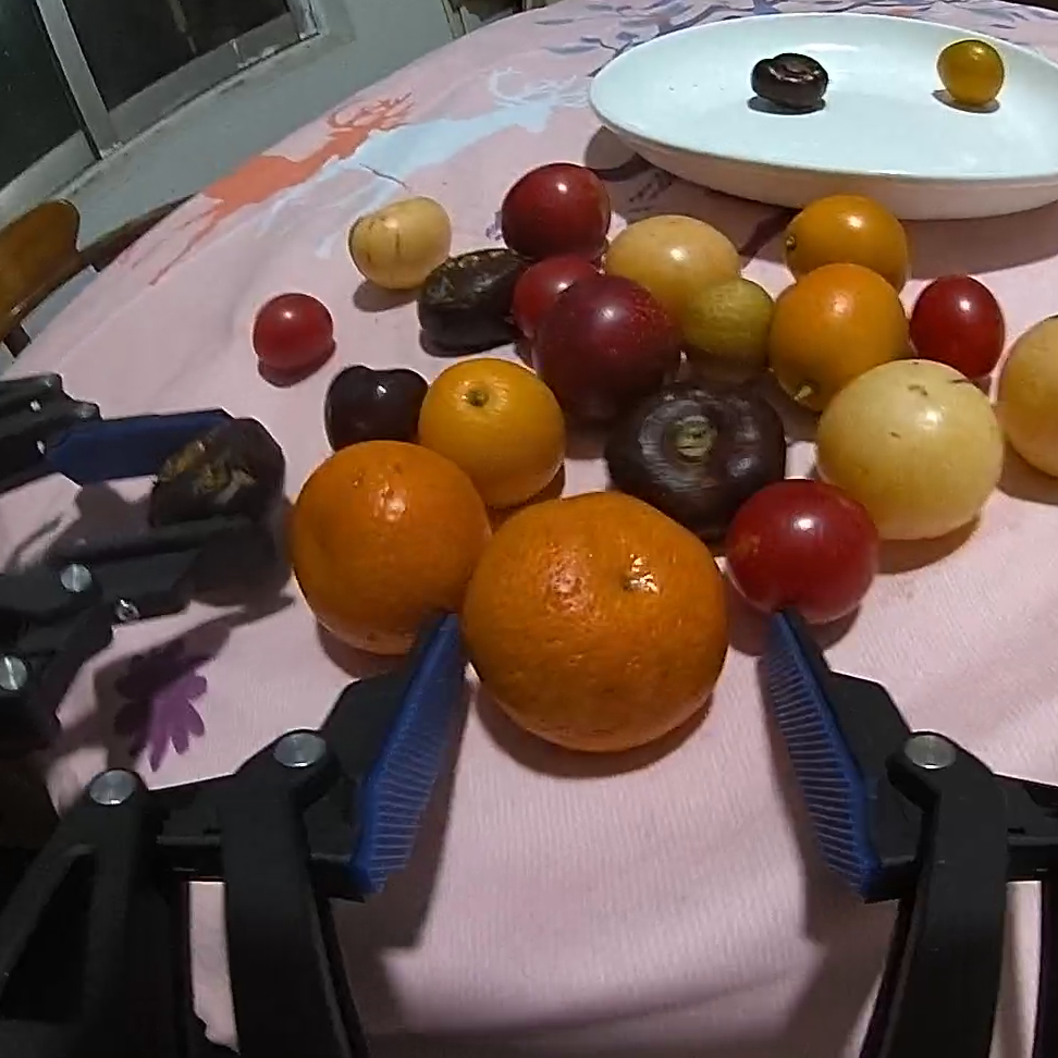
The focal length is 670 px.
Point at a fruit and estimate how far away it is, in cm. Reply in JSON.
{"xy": [592, 611], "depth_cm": 10.2}
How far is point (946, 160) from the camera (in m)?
0.251
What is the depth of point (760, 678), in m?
0.123
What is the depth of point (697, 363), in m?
0.179
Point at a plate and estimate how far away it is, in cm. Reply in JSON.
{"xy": [888, 138], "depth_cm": 27.1}
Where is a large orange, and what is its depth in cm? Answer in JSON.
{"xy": [386, 527], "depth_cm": 11.9}
